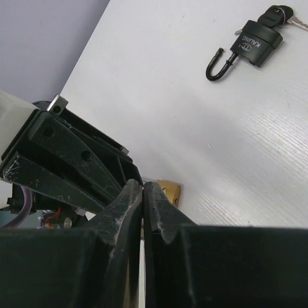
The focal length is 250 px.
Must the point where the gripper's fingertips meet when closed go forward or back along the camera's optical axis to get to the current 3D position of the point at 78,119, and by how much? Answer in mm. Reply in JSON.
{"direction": "forward", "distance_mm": 70}

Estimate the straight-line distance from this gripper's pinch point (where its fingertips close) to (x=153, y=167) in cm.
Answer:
31.5

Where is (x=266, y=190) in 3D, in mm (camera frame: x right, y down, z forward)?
(148, 48, 335)

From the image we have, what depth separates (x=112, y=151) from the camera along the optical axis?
22.0 cm

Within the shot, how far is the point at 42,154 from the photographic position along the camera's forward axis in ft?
0.609

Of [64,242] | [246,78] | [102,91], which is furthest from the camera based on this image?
[102,91]

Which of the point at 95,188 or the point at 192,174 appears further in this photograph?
the point at 192,174

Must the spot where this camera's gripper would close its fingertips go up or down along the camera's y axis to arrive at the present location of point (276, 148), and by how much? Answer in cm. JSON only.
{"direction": "up", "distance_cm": 2.5}

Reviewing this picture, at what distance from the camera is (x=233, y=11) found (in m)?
0.412

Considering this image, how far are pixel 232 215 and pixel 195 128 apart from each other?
15.0 centimetres

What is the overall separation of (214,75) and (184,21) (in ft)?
0.509

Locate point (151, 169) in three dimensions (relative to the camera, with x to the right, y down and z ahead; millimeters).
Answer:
(-4, 29, 466)

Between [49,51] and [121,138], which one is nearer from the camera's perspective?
[121,138]

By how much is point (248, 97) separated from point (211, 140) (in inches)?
3.25

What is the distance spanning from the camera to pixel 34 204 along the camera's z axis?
0.558 meters

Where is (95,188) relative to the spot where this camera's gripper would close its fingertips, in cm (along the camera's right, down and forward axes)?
(-3.9, 0.9, 4.3)

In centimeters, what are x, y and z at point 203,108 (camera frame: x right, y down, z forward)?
(8.1, -7.5, 41.9)

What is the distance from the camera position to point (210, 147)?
1.303ft

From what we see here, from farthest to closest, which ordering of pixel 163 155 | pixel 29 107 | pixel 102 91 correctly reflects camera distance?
pixel 102 91 > pixel 163 155 > pixel 29 107

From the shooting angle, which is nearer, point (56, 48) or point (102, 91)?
point (102, 91)

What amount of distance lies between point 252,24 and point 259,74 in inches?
2.80

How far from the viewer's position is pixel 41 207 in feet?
1.900

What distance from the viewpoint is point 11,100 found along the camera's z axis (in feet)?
0.569

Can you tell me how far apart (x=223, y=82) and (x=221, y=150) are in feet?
0.363

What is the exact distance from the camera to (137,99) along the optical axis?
0.523 metres

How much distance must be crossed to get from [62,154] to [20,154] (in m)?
0.029

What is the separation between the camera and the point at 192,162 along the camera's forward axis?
41.4cm
